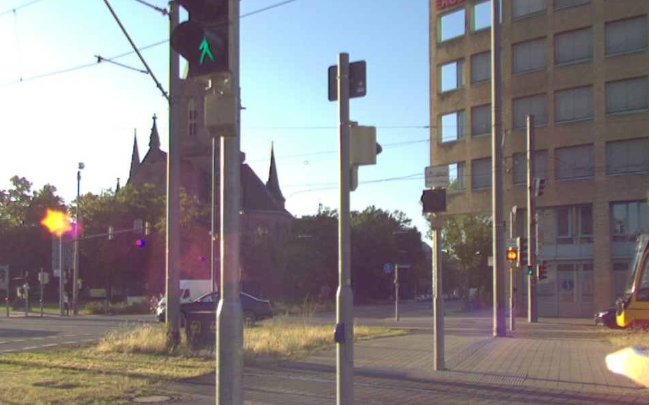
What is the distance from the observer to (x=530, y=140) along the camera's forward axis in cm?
4033

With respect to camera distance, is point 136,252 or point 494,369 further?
point 136,252

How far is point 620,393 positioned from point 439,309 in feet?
130

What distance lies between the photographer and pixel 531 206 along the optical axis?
39806 millimetres

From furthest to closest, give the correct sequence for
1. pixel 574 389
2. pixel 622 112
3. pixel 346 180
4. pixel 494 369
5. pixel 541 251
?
pixel 622 112 > pixel 541 251 > pixel 494 369 > pixel 574 389 > pixel 346 180

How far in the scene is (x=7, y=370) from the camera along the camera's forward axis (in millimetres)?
10608

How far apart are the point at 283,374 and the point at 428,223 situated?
49.5 meters

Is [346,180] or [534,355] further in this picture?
[534,355]

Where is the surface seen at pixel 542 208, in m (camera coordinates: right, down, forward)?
(13.74, 0.49, 44.57)

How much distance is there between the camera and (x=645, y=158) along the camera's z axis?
4133cm

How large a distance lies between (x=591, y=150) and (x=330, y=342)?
31718mm

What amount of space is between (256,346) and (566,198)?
33.7 m

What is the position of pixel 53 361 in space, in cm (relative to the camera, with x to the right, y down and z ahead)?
(-517, 294, 1227)

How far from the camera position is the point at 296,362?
39.9ft

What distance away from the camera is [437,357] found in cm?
1281

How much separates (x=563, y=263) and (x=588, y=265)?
1994mm

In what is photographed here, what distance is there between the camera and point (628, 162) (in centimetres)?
4171

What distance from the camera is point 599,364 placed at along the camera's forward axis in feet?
38.0

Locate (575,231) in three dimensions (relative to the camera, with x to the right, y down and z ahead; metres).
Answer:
(17.08, 2.02, 48.20)

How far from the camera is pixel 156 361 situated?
40.1 ft

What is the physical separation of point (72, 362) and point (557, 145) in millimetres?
37410

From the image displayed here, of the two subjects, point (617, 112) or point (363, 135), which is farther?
point (617, 112)

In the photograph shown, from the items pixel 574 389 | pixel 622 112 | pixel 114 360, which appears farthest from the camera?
pixel 622 112
